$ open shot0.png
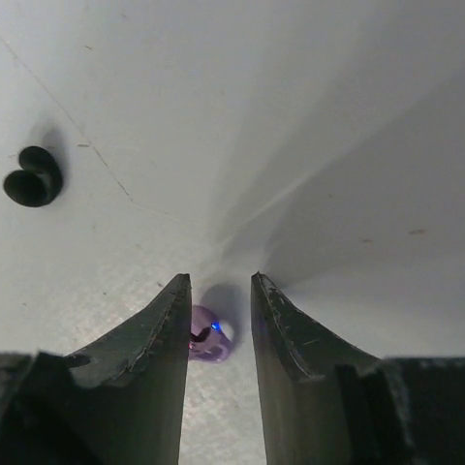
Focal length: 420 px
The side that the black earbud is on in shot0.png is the left.
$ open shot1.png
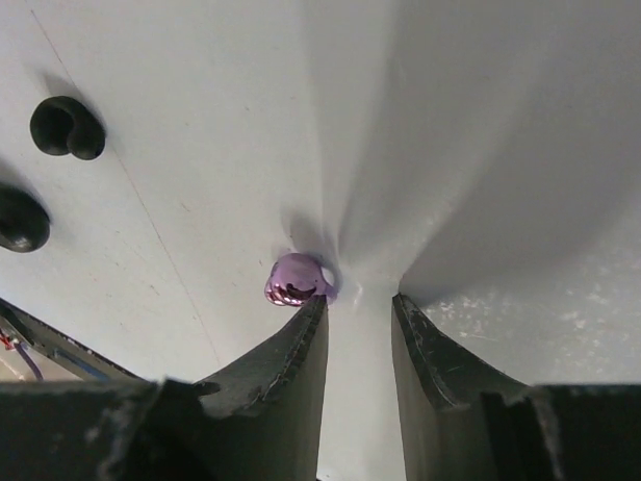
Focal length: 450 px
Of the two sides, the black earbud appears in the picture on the left.
